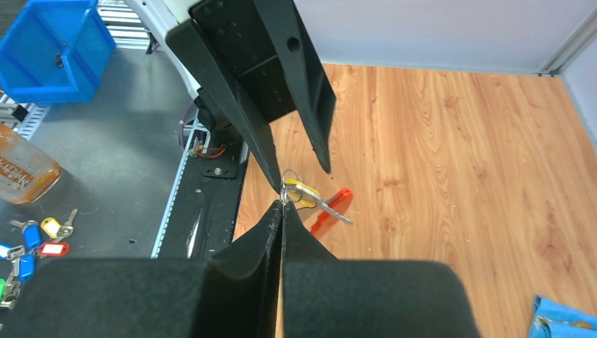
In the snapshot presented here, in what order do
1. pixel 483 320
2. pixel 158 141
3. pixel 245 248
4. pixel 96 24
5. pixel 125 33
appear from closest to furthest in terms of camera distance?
1. pixel 245 248
2. pixel 483 320
3. pixel 158 141
4. pixel 96 24
5. pixel 125 33

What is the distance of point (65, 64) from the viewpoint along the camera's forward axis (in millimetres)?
604

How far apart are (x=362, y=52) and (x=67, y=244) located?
2.500 ft

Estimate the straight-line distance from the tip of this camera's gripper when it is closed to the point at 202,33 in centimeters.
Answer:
12.6

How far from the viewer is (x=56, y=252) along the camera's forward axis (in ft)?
1.669

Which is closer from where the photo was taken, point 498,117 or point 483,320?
point 483,320

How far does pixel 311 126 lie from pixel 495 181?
21.62 inches

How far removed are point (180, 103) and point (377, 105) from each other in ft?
1.459

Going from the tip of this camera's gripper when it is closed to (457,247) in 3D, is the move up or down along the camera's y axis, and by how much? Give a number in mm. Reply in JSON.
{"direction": "down", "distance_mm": 119}

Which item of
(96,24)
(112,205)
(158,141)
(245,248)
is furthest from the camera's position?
(96,24)

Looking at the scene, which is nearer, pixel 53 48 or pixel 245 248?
pixel 245 248

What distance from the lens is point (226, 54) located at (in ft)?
0.683

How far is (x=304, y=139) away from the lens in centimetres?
63.4

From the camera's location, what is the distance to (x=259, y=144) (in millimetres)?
198

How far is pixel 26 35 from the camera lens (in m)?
0.664

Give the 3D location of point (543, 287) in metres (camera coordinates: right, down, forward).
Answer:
(0.402, 0.195, 0.486)

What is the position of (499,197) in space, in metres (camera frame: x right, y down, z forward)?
(0.384, 0.057, 0.566)

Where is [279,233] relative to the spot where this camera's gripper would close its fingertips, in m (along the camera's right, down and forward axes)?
(0.000, 0.003, -0.045)

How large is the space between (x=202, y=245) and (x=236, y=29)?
41.2 centimetres

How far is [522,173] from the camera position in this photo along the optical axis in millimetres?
592

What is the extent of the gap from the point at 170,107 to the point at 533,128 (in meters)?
0.796

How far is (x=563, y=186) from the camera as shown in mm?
578

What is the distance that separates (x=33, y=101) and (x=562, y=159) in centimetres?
112.6

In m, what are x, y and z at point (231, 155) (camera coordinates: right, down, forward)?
(-0.129, -0.022, 0.607)

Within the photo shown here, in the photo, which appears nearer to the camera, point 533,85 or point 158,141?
point 158,141

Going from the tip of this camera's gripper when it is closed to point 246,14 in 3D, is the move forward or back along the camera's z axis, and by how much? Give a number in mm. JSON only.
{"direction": "forward", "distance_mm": 43}

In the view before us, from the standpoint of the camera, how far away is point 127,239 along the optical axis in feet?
1.726
